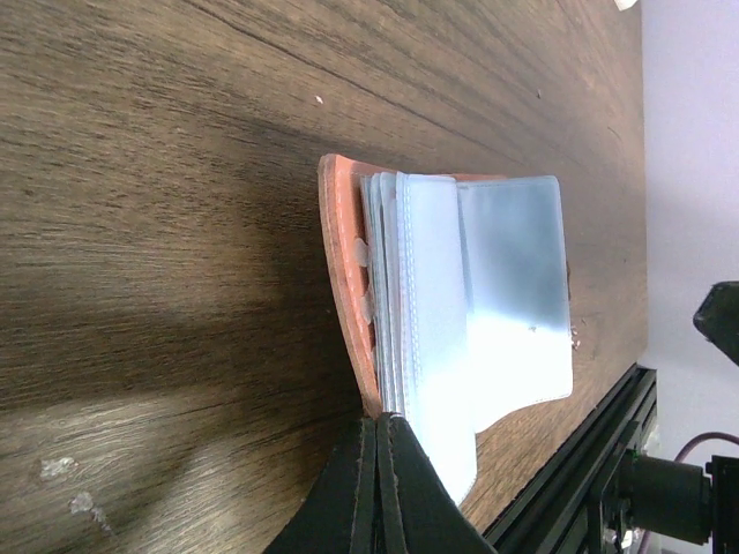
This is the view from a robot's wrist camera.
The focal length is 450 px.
- how much further back is the surface at (483, 371) compared to the surface at (340, 485)
- 109 mm
- how far away is the surface at (52, 379) from the camera in this shot
- 75 mm
- What distance separates the surface at (254, 259) from the camera?
- 107 mm
- Checking: how far is the surface at (215, 344) from my camera right now?
- 99 mm
- The surface at (411, 317) is how far from the camera?
- 102 mm
- Camera-to-surface at (217, 231) range?
- 100 mm
- Report the point-to-point distance between the surface at (340, 485) and the surface at (215, 344).
- 48 mm
- Please compute the straight-line distance between the surface at (52, 379) and the surface at (254, 259).
- 47 mm
